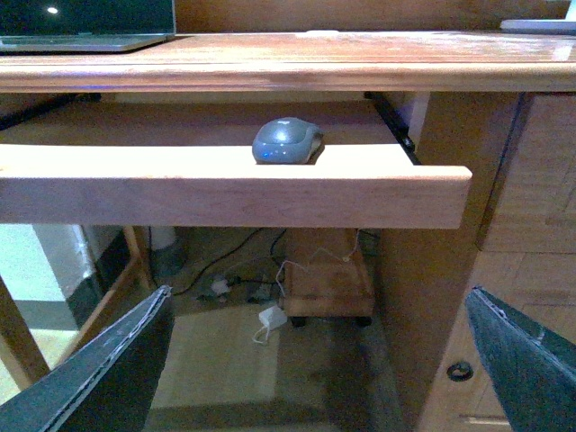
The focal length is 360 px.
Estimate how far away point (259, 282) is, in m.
1.327
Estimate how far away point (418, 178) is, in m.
0.261
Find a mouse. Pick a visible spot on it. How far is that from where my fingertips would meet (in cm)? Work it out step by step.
Where the fingertips would meet: pixel (316, 300), depth ≈ 10.0 cm
Mouse: pixel (286, 139), depth ≈ 30.6 cm
Forward = object depth - fingertip depth = 30.6 - 10.0 = 20.6 cm
Right of the fingertips ≈ -0.9 cm
Down from the fingertips ≈ -9.1 cm
Straight-line distance = √(forward² + right² + down²) = √(20.6² + (-0.9)² + (-9.1)²) = 22.5 cm
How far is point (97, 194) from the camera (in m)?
0.274
